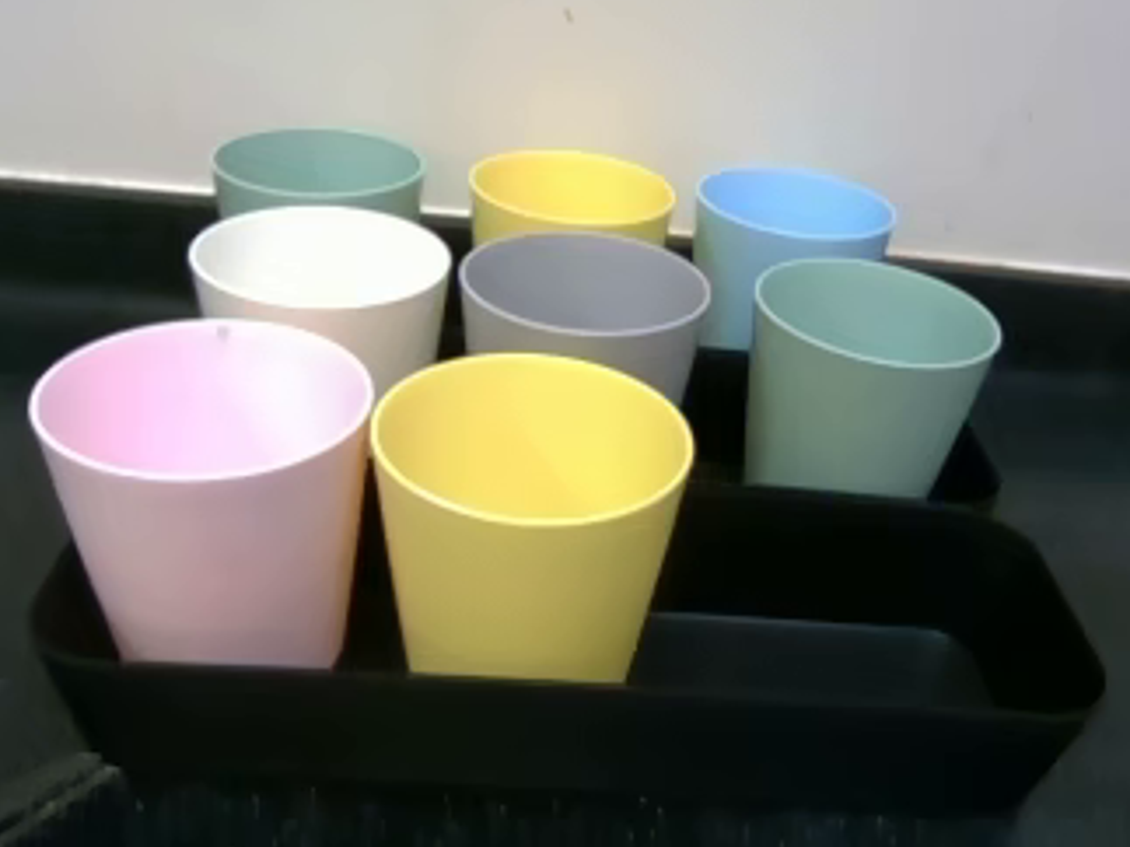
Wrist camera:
- Assuming the lens faces south, is the pink cup at (197,414) west or east of the yellow cup at (533,446)?
- east
- Making a two-panel strip of the pink cup at (197,414) and the yellow cup at (533,446) arranged as they are in the photo, which panel goes on the right, the pink cup at (197,414) or the yellow cup at (533,446)?
- the yellow cup
- Where, left or right, would the tray at (834,642) be in a left-right mirrored copy of the picture?
- left
- Pulling the tray at (834,642) toward the side edge of the photo it's farthest from: right or left?
- left
